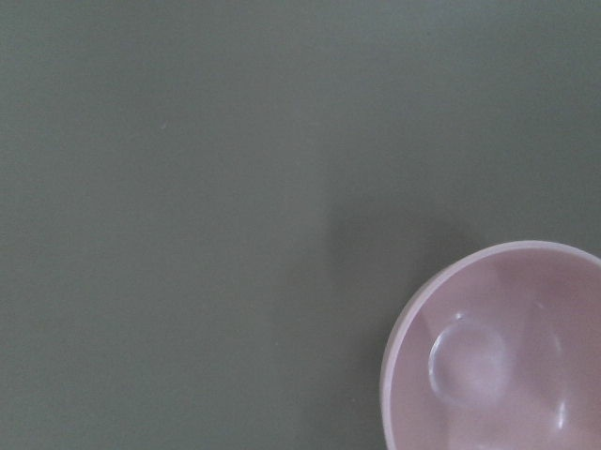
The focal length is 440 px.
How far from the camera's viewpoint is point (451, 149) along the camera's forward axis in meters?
0.258

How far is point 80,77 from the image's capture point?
0.244 metres

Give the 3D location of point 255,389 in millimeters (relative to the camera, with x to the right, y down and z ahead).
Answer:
(-25, 89, 240)

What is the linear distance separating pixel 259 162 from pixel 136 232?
0.258ft

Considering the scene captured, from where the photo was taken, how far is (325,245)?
0.249 meters

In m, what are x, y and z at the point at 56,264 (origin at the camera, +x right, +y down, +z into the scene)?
(-0.132, 0.020, 0.236)

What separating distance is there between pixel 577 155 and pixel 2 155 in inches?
13.10

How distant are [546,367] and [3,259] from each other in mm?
295

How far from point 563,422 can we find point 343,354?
11.8 centimetres

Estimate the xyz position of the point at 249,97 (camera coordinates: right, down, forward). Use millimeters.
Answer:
(-30, -75, 251)

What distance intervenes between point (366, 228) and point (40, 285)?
0.181 meters

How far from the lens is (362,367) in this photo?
0.246 metres

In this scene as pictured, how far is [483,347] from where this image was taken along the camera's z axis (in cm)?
23.1

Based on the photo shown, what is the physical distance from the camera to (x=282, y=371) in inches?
9.53

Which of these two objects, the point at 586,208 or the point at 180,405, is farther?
the point at 586,208

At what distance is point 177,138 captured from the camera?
246 mm

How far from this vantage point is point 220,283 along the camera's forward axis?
0.243 m

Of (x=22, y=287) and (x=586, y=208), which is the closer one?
(x=22, y=287)

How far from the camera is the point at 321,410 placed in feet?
0.795

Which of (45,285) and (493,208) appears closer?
(45,285)

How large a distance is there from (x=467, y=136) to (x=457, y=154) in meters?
0.012
